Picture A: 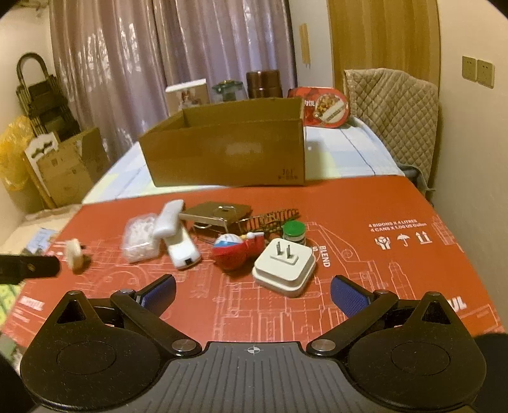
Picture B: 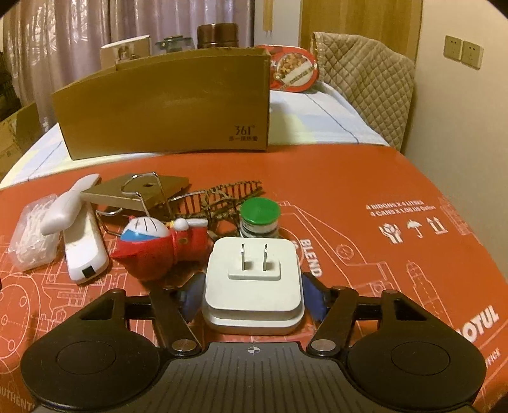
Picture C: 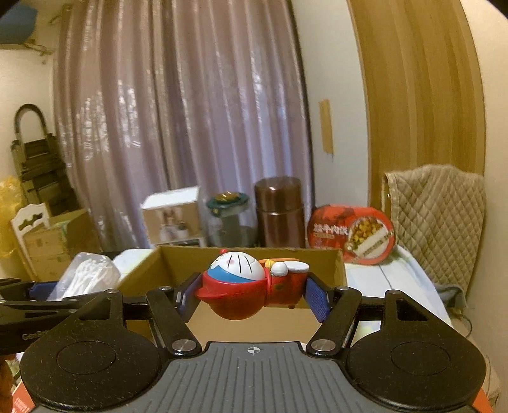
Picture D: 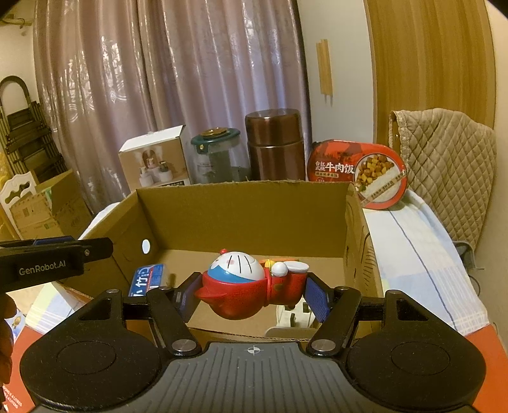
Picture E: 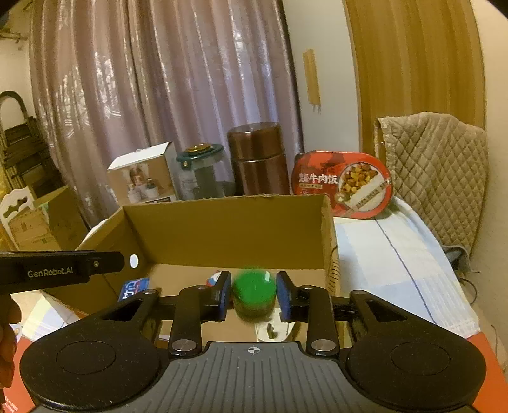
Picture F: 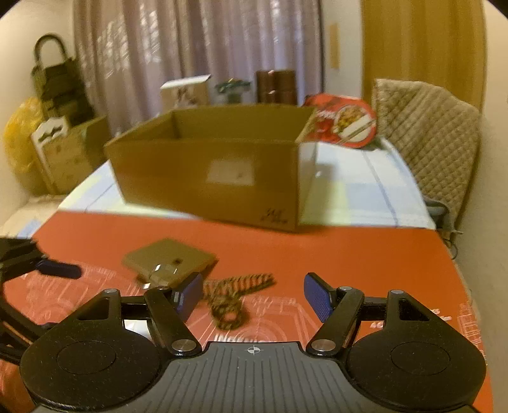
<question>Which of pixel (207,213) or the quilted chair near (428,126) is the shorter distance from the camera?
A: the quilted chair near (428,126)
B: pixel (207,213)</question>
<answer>B</answer>
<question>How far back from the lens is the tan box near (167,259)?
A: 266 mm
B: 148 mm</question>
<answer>A</answer>
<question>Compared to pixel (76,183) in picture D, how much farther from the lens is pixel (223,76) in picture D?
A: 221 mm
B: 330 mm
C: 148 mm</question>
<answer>C</answer>
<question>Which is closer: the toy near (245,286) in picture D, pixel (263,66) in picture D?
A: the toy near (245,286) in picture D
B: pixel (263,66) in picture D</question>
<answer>A</answer>
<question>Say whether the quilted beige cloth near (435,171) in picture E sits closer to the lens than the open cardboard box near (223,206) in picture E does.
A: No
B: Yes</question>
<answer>A</answer>
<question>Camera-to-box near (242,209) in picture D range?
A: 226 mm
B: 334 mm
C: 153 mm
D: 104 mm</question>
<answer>B</answer>
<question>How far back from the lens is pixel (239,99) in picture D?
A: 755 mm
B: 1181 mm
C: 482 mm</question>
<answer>B</answer>
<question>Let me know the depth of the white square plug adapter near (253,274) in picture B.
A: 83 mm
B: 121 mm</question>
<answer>B</answer>
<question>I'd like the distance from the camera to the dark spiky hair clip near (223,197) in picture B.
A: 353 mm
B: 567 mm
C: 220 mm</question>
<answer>C</answer>
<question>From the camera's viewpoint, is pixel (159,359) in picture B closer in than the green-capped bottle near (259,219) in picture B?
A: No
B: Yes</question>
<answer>B</answer>
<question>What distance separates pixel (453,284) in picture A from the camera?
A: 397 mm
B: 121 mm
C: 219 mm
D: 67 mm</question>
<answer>C</answer>
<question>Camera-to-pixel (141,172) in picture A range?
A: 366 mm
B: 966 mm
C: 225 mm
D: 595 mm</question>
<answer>D</answer>
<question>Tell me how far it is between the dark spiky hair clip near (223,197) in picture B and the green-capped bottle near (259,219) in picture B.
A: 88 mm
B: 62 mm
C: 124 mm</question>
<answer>B</answer>
